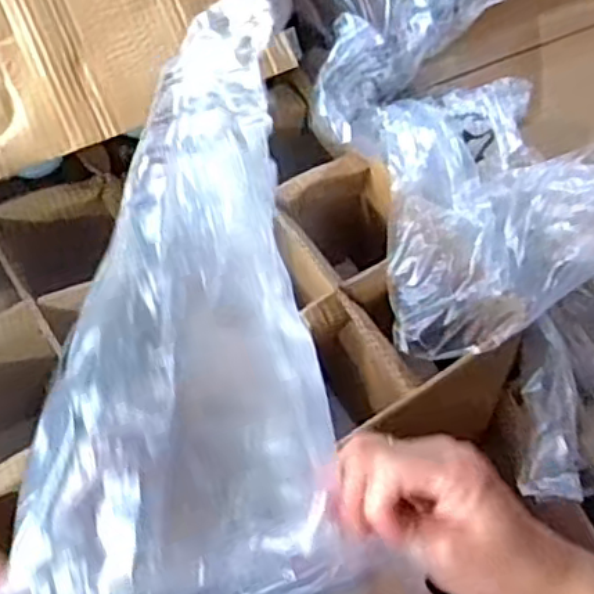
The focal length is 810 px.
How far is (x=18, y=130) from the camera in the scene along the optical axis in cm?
63.0

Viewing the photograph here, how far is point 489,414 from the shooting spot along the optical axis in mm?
726

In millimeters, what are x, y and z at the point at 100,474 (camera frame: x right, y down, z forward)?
(-79, 71, 324)

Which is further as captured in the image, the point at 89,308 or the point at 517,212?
the point at 517,212

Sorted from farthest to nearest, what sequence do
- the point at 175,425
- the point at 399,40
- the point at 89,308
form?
the point at 399,40, the point at 89,308, the point at 175,425

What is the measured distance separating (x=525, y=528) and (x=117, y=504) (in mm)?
198

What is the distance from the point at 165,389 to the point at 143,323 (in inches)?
1.39

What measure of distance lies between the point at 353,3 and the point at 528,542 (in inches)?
20.89

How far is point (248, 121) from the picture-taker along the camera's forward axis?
1.507ft

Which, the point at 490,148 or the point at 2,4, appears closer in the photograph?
the point at 2,4

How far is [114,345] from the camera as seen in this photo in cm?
34.9

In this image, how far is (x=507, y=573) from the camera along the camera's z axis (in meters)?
0.39

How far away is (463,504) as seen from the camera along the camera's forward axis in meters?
0.39

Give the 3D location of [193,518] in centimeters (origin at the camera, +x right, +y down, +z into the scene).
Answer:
(-4.3, 9.1, 33.5)

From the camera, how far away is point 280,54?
0.69m

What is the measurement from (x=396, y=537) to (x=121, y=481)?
138 mm

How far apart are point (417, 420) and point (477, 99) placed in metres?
0.29

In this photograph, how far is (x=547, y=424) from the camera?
649 millimetres

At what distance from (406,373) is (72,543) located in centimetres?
35.0

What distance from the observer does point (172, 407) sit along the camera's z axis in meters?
0.33

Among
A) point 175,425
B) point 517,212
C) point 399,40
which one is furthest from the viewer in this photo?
point 399,40

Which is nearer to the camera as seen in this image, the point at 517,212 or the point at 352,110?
the point at 517,212

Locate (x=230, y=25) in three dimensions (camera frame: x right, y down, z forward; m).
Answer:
(-0.039, -0.157, 0.462)
